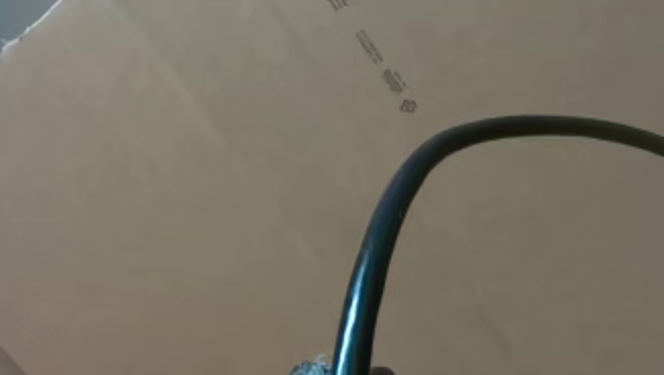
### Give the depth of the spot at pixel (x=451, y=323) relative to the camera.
63.7 centimeters

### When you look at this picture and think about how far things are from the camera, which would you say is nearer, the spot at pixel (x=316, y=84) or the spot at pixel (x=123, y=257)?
the spot at pixel (x=316, y=84)

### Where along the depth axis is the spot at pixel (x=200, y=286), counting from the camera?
75.9 centimeters

